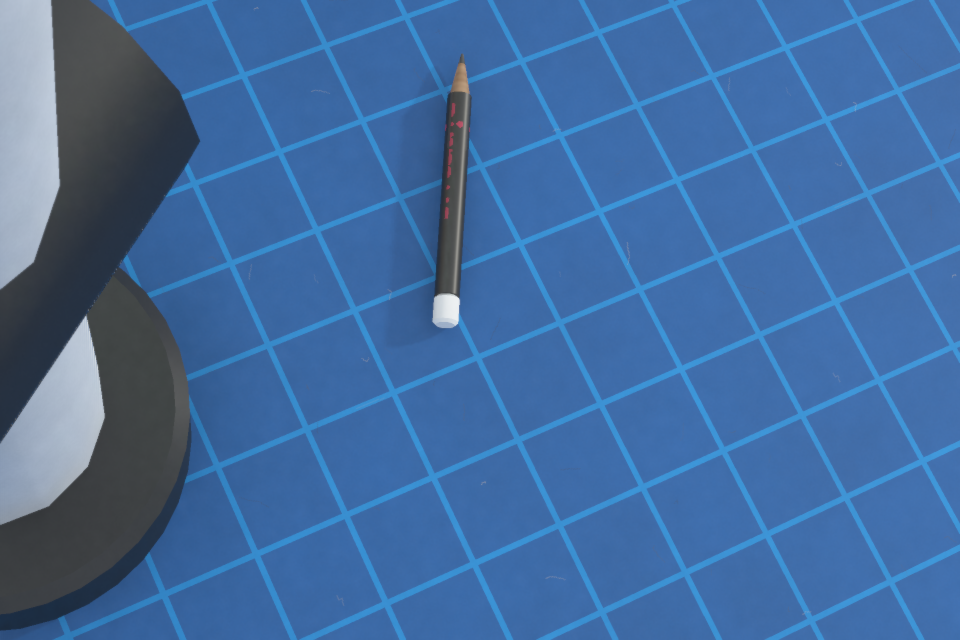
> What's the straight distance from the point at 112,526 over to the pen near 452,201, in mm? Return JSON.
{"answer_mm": 152}
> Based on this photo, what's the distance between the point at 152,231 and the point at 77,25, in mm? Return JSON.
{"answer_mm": 219}
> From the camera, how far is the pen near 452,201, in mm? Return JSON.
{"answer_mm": 560}
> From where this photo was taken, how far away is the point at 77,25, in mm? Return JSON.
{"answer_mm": 336}
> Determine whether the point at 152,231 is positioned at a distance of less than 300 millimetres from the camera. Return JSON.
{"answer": false}
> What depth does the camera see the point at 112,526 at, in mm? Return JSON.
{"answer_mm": 486}
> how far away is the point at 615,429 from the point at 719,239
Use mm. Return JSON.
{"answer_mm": 75}
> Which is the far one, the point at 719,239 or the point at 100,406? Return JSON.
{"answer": "point at 719,239"}
